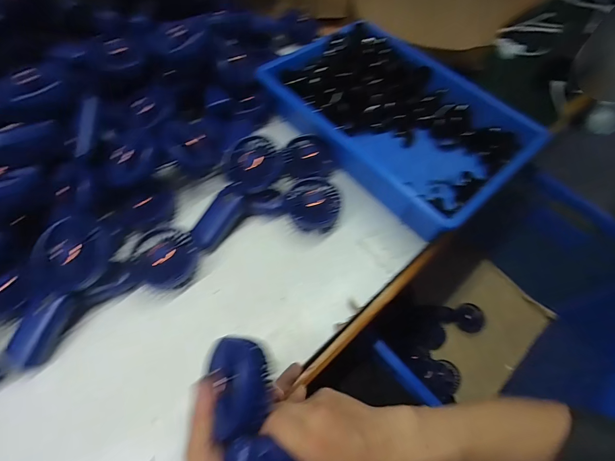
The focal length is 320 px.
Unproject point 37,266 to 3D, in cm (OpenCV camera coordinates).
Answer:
(-32.7, 4.4, 39.1)

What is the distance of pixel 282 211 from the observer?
1.632ft

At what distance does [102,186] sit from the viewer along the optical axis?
1.405 feet

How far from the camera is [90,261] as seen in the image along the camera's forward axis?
380mm

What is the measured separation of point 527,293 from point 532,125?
0.813 m

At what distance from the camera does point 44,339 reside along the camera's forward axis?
38.1 cm

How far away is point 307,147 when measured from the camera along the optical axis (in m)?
0.526

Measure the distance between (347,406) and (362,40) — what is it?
0.635 meters

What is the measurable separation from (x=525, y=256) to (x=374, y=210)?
2.651ft

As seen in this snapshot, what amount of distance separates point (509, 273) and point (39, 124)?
4.188 feet

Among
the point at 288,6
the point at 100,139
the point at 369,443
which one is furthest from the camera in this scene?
the point at 288,6

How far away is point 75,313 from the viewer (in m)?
0.401

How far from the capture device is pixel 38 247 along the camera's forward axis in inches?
15.50

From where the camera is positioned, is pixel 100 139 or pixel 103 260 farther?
pixel 100 139

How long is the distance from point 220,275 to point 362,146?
1.181 feet

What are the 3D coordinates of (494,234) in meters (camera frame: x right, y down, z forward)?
(0.661, 0.014, 1.140)

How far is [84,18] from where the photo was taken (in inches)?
22.99

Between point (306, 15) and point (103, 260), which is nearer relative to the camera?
point (103, 260)

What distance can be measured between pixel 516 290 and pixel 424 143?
0.804m

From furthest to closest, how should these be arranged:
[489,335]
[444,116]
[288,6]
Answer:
[489,335]
[288,6]
[444,116]

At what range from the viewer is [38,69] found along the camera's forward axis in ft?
1.399

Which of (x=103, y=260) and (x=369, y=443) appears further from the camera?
(x=103, y=260)

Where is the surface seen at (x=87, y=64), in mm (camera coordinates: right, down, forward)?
(-323, -243, 473)
